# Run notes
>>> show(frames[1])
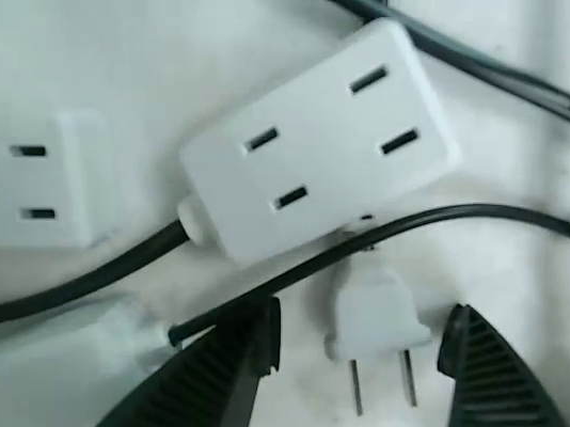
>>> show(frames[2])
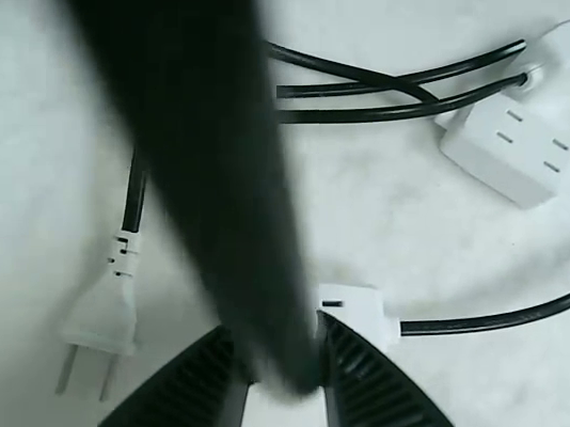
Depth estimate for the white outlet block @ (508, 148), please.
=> ~19.1 cm.
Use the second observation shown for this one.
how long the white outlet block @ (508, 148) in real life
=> ~4.9 cm.
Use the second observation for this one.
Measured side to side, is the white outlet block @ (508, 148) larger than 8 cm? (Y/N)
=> N.
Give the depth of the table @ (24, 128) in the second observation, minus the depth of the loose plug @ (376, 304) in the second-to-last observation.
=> 6.5 cm.
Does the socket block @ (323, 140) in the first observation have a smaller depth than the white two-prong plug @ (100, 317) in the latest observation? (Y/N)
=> Y.
